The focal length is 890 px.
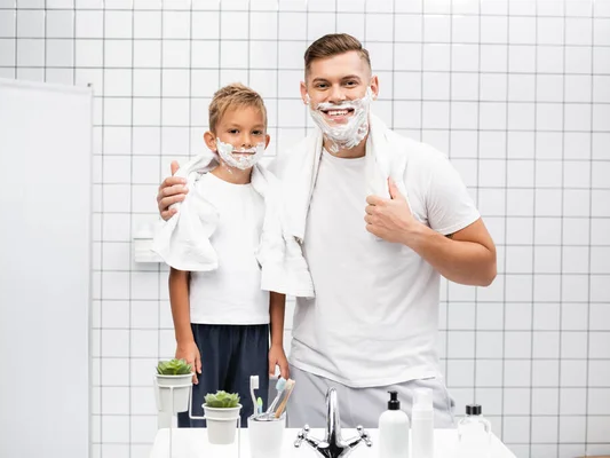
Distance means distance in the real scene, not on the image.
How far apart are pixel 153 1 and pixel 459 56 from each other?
1239 mm

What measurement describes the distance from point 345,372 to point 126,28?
81.1 inches

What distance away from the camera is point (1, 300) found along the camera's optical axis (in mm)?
3032

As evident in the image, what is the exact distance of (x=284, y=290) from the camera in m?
2.03

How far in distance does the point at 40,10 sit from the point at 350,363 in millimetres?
2237

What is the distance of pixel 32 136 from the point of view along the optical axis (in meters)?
3.06

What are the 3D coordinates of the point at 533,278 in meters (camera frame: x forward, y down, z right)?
(3.63, 0.20, 0.94)

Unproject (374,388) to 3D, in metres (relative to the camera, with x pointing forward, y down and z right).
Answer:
(2.02, 0.36, 0.16)

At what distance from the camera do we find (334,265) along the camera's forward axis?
2.05 meters

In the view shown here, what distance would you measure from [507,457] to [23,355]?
1.89 metres

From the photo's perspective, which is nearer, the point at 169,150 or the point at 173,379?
the point at 173,379

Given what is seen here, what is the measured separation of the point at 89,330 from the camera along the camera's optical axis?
329 cm

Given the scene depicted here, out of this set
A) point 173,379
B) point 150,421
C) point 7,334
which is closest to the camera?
point 173,379

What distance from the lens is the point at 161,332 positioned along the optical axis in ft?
11.8

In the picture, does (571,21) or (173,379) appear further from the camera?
(571,21)

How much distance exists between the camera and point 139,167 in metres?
3.57

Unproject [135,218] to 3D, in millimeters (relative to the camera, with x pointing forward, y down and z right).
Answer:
(3575, -44, -681)

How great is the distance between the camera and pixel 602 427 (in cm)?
368

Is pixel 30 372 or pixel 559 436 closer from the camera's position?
pixel 30 372

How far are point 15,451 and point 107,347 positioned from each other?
629mm

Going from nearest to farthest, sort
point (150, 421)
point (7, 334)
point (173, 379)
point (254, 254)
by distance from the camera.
point (173, 379), point (254, 254), point (7, 334), point (150, 421)

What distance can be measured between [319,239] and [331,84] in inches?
14.2

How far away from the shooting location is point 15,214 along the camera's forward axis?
3.04 meters
